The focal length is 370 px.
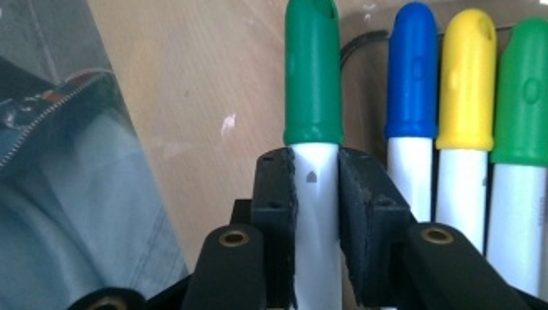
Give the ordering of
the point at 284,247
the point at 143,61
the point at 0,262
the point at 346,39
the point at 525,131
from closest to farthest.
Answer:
the point at 284,247 < the point at 525,131 < the point at 346,39 < the point at 143,61 < the point at 0,262

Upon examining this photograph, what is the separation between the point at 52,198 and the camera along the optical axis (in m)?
0.243

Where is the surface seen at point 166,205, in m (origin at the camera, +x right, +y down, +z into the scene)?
(-0.049, 0.023, 0.169)

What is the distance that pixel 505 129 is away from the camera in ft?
0.369

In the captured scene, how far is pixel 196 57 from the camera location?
0.551 feet

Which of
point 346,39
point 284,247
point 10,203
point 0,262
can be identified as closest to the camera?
point 284,247

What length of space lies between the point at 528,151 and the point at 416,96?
3.7 centimetres

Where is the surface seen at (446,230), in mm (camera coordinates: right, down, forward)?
(34, 15, 71)

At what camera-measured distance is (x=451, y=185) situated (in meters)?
0.116

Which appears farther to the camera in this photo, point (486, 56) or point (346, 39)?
point (346, 39)

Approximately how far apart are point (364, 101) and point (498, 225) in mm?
64

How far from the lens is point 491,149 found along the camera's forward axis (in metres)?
0.116

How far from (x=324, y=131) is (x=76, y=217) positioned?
0.201 metres

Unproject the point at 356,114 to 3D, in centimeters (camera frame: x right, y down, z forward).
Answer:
(3.3, -1.6, 14.5)

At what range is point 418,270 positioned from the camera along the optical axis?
64 millimetres

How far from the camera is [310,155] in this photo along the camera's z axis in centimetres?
9.8

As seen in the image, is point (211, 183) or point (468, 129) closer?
point (468, 129)

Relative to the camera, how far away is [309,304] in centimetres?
9.2

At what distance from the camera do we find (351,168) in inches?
3.50

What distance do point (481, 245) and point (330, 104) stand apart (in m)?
0.070

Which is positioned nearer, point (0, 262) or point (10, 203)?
point (0, 262)
